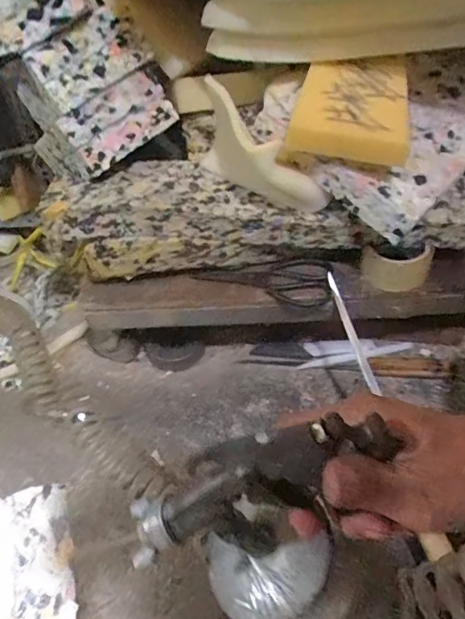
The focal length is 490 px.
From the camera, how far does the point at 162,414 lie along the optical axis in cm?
77.1

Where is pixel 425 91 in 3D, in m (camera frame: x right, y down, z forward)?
(0.295, -0.333, 0.739)

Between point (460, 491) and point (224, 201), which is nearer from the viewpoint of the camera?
point (460, 491)

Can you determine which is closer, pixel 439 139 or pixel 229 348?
pixel 439 139

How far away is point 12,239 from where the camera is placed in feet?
3.68

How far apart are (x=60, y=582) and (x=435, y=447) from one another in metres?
0.23

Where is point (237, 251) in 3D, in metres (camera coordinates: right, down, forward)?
(0.008, -0.089, 0.741)

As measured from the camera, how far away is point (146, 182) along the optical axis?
2.360 feet

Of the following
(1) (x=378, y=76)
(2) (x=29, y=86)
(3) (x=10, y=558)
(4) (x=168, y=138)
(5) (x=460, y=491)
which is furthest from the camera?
(4) (x=168, y=138)

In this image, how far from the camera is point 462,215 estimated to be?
0.67 m

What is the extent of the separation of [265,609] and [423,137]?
25.64 inches

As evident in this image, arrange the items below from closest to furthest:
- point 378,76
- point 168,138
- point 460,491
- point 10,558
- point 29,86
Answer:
point 460,491
point 10,558
point 378,76
point 29,86
point 168,138

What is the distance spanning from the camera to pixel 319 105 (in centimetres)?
62.7

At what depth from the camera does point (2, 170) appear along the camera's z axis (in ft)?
3.01

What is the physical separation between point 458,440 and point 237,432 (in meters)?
0.56

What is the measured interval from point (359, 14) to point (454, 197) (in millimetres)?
281

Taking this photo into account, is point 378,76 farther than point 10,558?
Yes

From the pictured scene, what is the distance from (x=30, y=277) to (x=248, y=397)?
1.939 ft

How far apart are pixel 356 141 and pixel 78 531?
648mm

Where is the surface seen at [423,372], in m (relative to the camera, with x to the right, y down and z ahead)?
(0.325, 0.107, 0.824)

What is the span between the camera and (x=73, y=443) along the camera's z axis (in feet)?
2.52

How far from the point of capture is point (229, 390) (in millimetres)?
805

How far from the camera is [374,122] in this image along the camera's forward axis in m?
0.60
